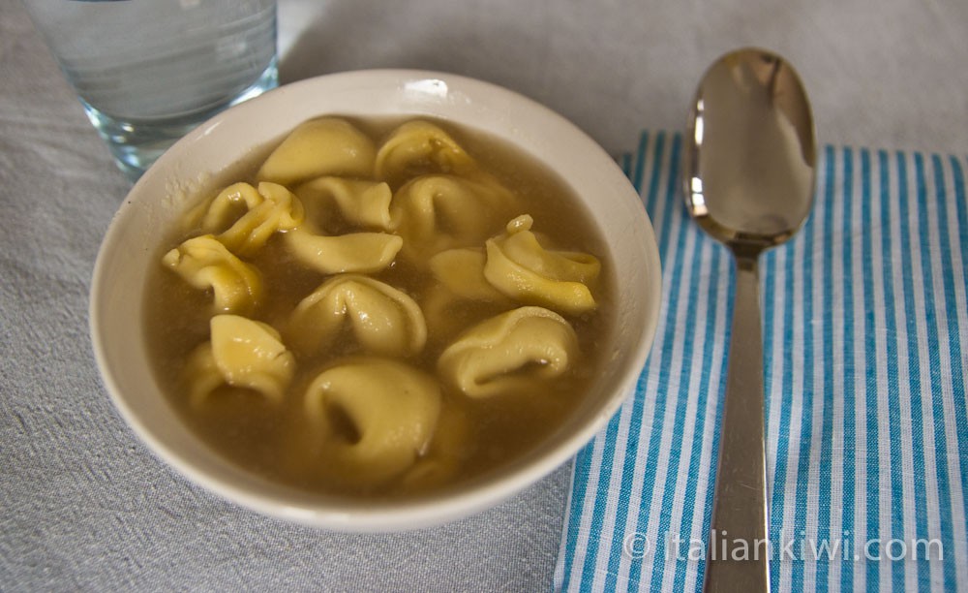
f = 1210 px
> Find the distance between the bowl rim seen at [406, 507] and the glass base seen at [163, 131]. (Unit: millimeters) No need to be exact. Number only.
188
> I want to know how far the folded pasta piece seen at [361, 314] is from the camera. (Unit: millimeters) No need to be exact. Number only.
355
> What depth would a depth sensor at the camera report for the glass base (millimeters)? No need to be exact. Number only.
423
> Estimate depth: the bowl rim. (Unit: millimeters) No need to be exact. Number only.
302
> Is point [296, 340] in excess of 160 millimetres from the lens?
Yes.
